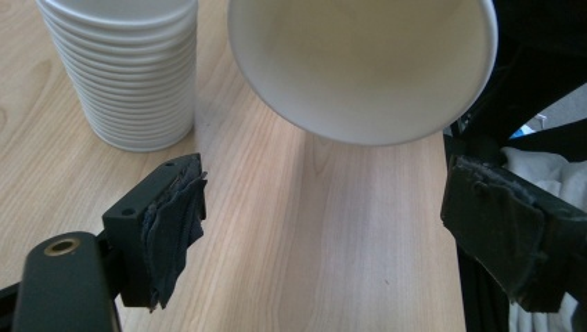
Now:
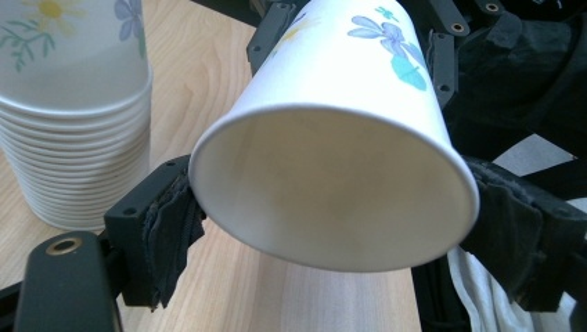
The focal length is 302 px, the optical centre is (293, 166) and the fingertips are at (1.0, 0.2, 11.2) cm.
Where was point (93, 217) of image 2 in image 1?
[149, 138]
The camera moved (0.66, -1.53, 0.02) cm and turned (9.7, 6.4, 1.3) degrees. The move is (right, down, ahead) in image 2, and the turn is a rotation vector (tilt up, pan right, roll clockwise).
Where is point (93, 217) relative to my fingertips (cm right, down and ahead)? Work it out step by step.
Same point in image 1: (149, 138)
Lens distortion: small
Without the rotation = (149, 138) rotated by (-9.7, -6.4, -1.3) degrees = (105, 193)
Shift in y = 193 − 217 = -24 px
Pixels from centre = 193 − 166 = 27 px
Depth = (focal length × move down − pixels from centre × move ahead) ÷ shift = (302 × (-1.53) − 27 × 0.02) ÷ (-24) = (-462.06 − 0.54) ÷ (-24) = -462.6 ÷ (-24) = 19.3 cm
Right of the camera ≈ -12.9 cm
Down from the camera ≈ 3.4 cm
Offset = (right, down, depth) − fingertips = (-12.9, 3.4, 19.3) − (1.0, 0.2, 11.2) = (-13.9, 3.2, 8.1) cm
Between the fingers? no
